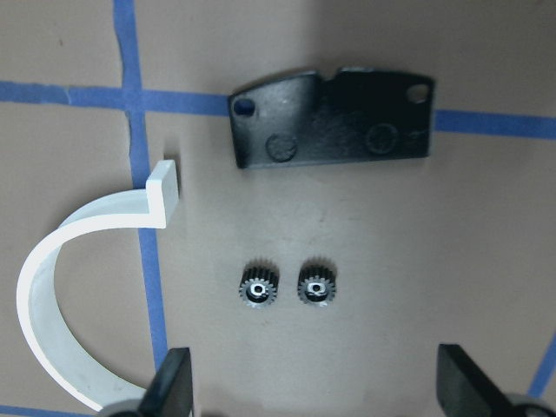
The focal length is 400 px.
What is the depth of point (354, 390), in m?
0.265
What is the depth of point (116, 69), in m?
0.183
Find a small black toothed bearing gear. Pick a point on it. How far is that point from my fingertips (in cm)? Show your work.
Where the fingertips would meet: pixel (311, 354), depth ≈ 16.0 cm
Small black toothed bearing gear: pixel (259, 281), depth ≈ 21.8 cm
Forward = object depth - fingertip depth = 21.8 - 16.0 = 5.8 cm
Right of the fingertips ≈ -2.4 cm
Down from the fingertips ≈ -1.9 cm
Total distance = sqrt(forward^2 + right^2 + down^2) = sqrt(5.8^2 + (-2.4)^2 + (-1.9)^2) = 6.6 cm
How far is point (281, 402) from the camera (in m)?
0.275
